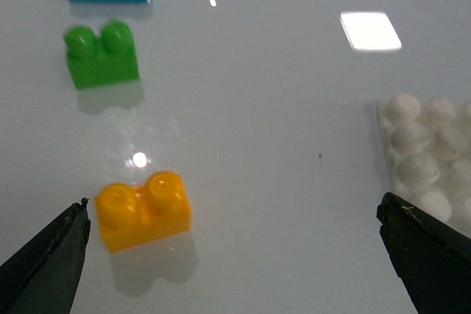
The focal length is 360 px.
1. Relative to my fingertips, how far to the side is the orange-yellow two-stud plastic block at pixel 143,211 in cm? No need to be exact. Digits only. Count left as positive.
+4
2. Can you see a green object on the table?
Yes, there is a green block on the table.
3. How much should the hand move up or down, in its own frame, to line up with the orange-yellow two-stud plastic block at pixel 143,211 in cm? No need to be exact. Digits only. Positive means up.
-10
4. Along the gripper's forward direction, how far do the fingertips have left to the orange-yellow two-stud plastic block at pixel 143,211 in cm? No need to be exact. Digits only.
10
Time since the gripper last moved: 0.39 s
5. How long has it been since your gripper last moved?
It has been 0.39 s since my gripper last moved.
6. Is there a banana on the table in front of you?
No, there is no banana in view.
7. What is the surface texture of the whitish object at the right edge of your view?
Rows of rounded bumps
